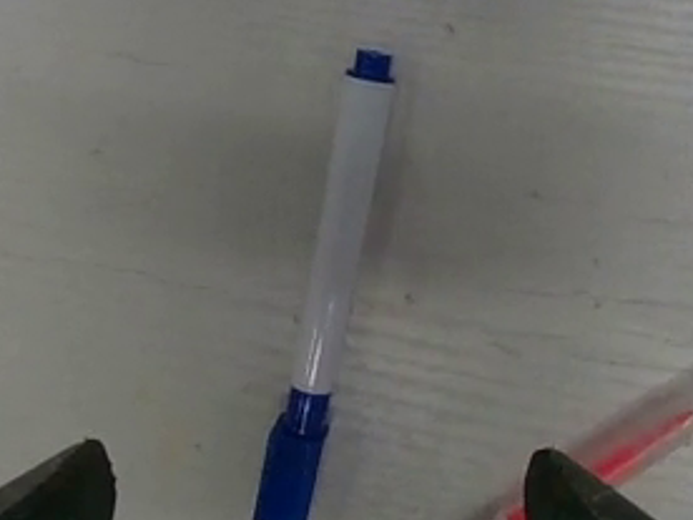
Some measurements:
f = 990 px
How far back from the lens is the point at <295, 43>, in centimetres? 20.0 centimetres
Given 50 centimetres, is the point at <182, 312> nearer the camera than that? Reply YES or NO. YES
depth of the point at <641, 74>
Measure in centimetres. 19.2 centimetres
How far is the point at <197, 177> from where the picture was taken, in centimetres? 21.1 centimetres
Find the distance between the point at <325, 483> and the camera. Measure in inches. 8.9 inches
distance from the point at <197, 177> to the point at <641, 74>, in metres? 0.092 metres
